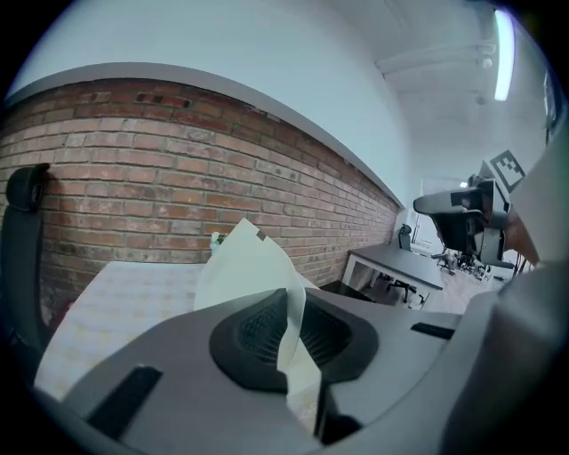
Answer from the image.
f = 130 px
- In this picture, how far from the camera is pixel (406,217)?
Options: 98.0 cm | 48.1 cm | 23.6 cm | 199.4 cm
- 199.4 cm
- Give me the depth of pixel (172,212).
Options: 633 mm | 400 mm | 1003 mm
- 400 mm
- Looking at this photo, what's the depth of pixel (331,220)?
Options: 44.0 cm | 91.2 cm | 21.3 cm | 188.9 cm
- 91.2 cm
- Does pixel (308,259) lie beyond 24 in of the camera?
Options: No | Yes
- Yes
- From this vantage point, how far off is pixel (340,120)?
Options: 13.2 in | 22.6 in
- 22.6 in
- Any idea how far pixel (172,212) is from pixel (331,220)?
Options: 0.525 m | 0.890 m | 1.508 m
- 0.890 m
